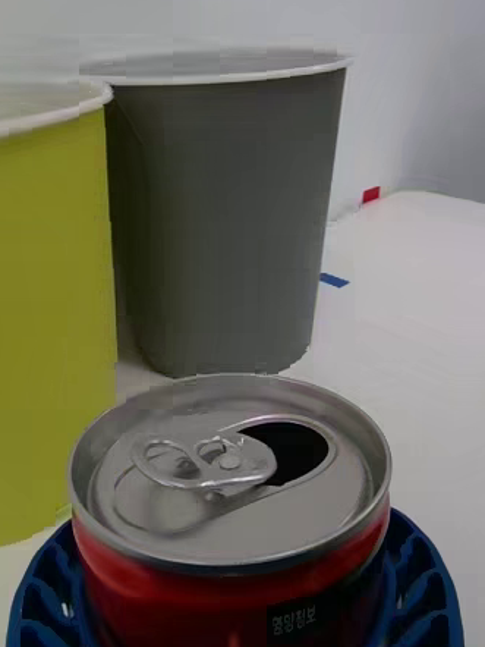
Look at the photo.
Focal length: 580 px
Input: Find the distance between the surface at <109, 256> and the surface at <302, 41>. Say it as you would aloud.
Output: sixteen inches
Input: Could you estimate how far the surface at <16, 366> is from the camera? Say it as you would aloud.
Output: eleven inches
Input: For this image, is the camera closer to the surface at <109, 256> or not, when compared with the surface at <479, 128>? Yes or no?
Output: yes
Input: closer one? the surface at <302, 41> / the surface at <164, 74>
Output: the surface at <164, 74>
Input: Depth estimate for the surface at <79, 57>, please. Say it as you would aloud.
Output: eighteen inches
